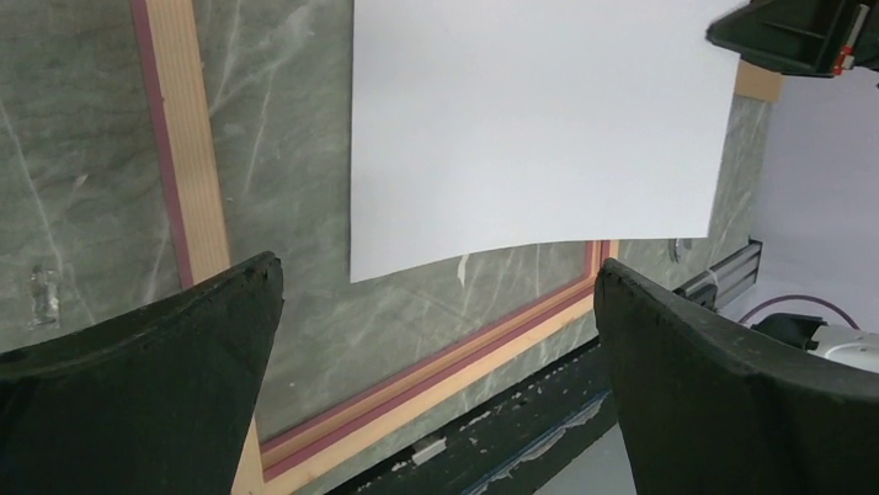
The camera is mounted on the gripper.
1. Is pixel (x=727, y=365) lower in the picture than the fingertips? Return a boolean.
True.
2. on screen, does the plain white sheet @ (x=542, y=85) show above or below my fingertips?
In the picture, the plain white sheet @ (x=542, y=85) is above the fingertips.
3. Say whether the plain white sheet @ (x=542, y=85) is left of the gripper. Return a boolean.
false
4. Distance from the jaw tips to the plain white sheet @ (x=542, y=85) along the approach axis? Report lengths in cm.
It's 19.7 cm.
